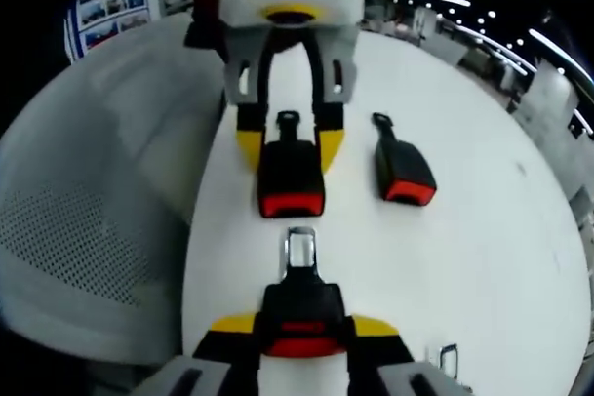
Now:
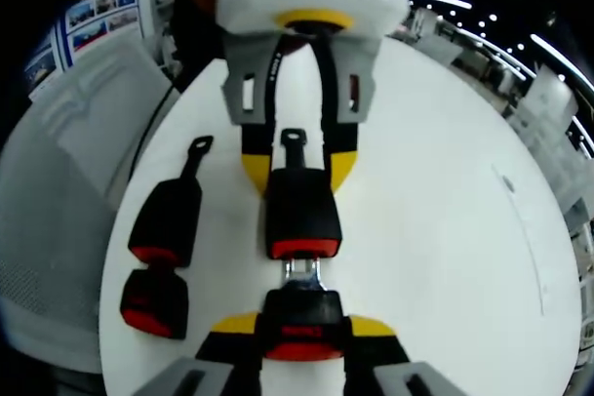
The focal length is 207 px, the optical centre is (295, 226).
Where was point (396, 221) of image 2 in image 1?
[458, 186]
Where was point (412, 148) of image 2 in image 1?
[452, 137]
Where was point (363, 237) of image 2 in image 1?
[442, 194]
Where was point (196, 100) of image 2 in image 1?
hidden
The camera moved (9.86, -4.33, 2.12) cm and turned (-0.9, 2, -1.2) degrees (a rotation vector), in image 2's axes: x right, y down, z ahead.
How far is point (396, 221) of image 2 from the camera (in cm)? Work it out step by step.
In image 1: (458, 186)
Lens distortion: too large to triangulate
Depth: about 17.4 cm
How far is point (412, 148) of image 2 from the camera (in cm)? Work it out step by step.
In image 1: (452, 137)
Lens distortion: too large to triangulate
Depth: about 23.0 cm
